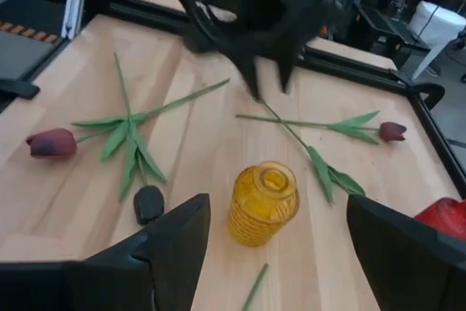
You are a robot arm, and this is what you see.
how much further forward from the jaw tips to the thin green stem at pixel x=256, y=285 about 5.5 inches
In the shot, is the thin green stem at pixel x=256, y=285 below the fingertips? yes
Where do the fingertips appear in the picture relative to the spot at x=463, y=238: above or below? above
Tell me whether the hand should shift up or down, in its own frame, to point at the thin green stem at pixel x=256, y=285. down
